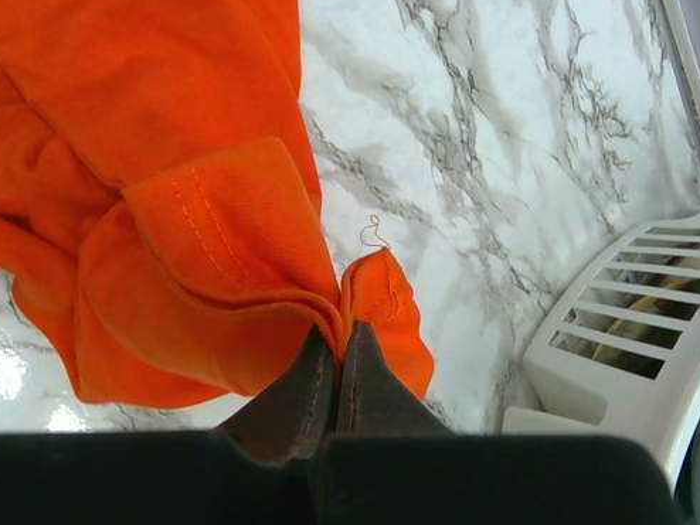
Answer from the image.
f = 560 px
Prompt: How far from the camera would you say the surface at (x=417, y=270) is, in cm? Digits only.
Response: 39.2

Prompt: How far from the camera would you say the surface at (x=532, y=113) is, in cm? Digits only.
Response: 41.4

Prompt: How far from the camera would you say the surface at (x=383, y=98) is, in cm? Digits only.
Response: 36.1

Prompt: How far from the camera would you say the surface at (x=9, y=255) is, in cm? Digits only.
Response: 25.3

